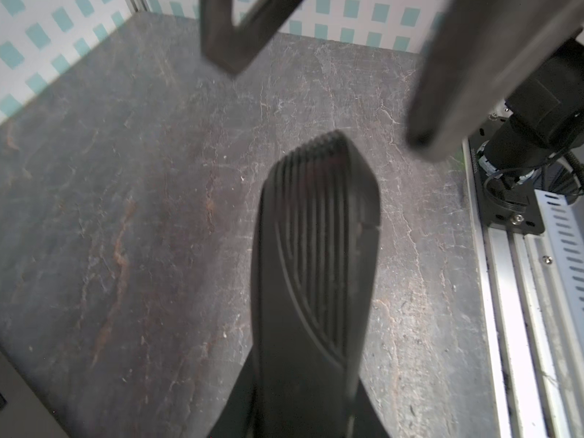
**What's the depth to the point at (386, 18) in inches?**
19.4 inches

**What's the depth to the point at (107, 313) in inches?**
10.0 inches

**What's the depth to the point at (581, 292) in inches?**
10.2 inches

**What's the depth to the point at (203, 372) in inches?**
9.0 inches

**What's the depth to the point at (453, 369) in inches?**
9.0 inches

